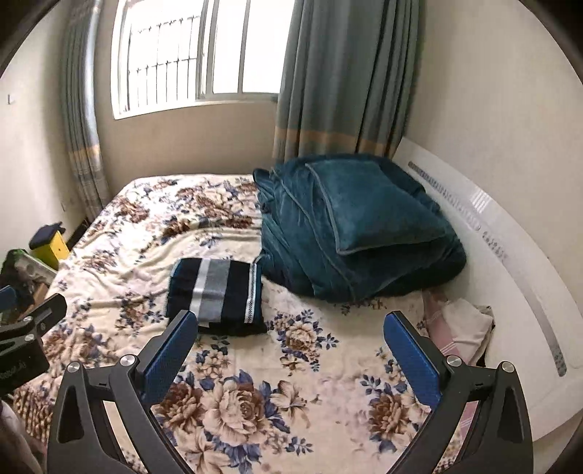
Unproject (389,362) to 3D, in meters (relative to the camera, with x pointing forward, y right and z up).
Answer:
(0.583, 0.305, -0.354)

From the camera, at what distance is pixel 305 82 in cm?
110.8

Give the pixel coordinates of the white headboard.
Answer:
(510, 263)

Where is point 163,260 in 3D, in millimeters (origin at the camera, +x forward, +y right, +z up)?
(765, -495, -45)

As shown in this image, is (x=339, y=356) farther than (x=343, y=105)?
No

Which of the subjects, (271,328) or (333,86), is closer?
(271,328)

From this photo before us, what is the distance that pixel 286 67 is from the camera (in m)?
1.041

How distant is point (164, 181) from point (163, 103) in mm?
722

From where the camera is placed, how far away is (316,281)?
2.171ft

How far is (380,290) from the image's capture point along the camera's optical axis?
72.5 centimetres

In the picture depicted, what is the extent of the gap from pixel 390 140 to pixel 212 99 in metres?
1.284

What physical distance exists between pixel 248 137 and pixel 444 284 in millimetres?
1459

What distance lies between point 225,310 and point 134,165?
1.535 metres

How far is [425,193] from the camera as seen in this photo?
879 mm

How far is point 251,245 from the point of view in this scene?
2.907 feet

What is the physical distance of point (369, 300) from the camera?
74.5 cm

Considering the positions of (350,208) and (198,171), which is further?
(198,171)

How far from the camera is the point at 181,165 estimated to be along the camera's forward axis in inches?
56.72
